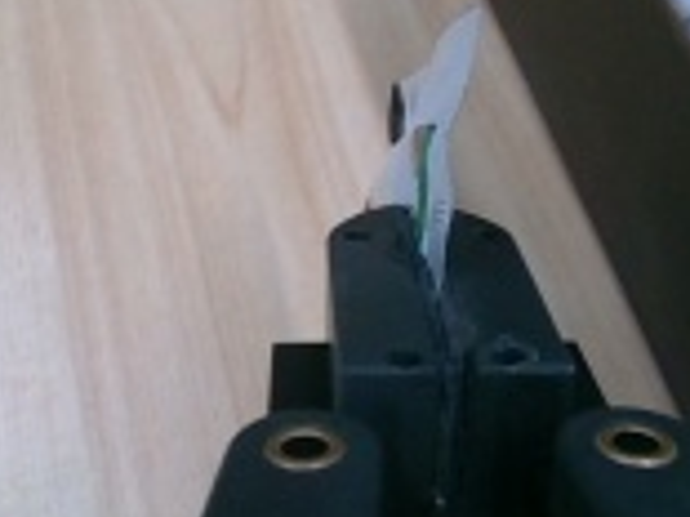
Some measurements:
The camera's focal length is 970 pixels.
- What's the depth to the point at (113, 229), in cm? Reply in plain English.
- The camera is 19.8 cm from the point at (113, 229).
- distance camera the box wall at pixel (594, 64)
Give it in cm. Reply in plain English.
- Looks like 17.6 cm.
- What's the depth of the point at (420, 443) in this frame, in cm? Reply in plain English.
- About 8.0 cm from the camera.
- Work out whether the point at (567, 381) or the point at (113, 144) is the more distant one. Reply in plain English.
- Farther: the point at (113, 144)
